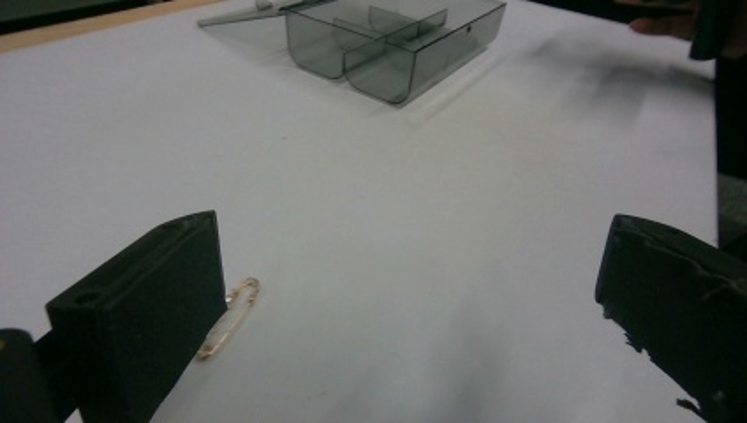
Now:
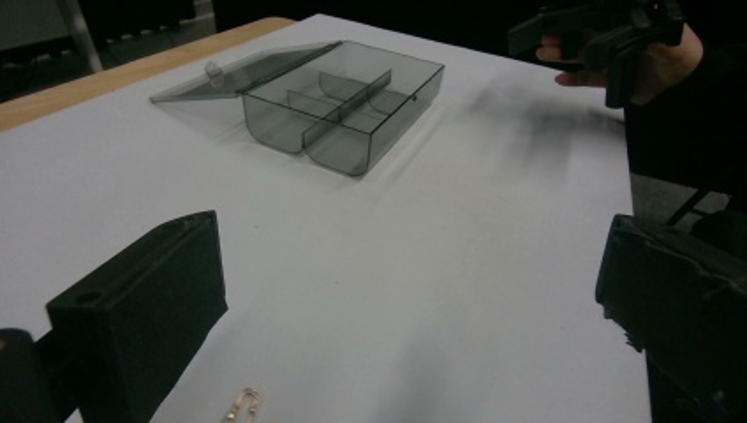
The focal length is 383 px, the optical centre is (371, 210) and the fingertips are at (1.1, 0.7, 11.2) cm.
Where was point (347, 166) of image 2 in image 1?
[389, 94]
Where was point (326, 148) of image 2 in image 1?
[368, 77]
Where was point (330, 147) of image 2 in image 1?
[372, 76]
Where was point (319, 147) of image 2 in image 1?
[361, 75]
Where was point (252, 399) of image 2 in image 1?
[253, 288]
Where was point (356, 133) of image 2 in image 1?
[400, 50]
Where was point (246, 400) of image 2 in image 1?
[246, 289]
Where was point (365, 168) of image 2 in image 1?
[406, 95]
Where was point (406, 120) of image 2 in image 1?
[456, 59]
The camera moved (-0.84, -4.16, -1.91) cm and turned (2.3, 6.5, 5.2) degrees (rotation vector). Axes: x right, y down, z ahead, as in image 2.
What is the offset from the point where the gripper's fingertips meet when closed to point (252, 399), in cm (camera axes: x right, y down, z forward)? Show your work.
Same point in image 1: (253, 288)
Lens distortion: small
With the camera's turn undone = (253, 288) rotated by (-2.3, -6.5, -5.2) degrees = (211, 321)
Shift in y = 321 - 399 = -78 px
Pixels from centre = 321 - 210 = 111 px
Depth = (focal length × move down - pixels from centre × move ahead) / shift = (383 × (-4.16) - 111 × (-1.91)) / (-78) = (-1593.28 - (-212.01)) / (-78) = -1381.27 / (-78) = 17.7 cm
Right of the camera = (x - centre x) × depth / focal length = (252 - 371) × 17.7 / 383 = -5.5 cm
Down from the camera = (y - centre y) × depth / focal length = (399 - 210) × 17.7 / 383 = 8.7 cm
From the fingertips = (right, down, depth) - fingertips = (-5.5, 8.7, 17.7) - (1.1, 0.7, 11.2) = (-6.6, 8.0, 6.5) cm
Between the fingers? no
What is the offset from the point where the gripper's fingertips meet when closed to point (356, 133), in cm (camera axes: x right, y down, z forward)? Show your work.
Same point in image 1: (400, 50)
Lens distortion: small
With the camera's turn undone = (400, 50) rotated by (-2.3, -6.5, -5.2) degrees = (343, 68)
Shift in y = 68 - 133 = -65 px
Pixels from centre = 68 - 210 = -142 px
Depth = (focal length × move down - pixels from centre × move ahead) / shift = (383 × (-4.16) - (-142) × (-1.91)) / (-65) = (-1593.28 - 271.22) / (-65) = -1864.5 / (-65) = 28.7 cm
Right of the camera = (x - centre x) × depth / focal length = (356 - 371) × 28.7 / 383 = -1.1 cm
Down from the camera = (y - centre y) × depth / focal length = (133 - 210) × 28.7 / 383 = -5.8 cm
From the fingertips = (right, down, depth) - fingertips = (-1.1, -5.8, 28.7) - (1.1, 0.7, 11.2) = (-2.2, -6.5, 17.5) cm
Between the fingers? no
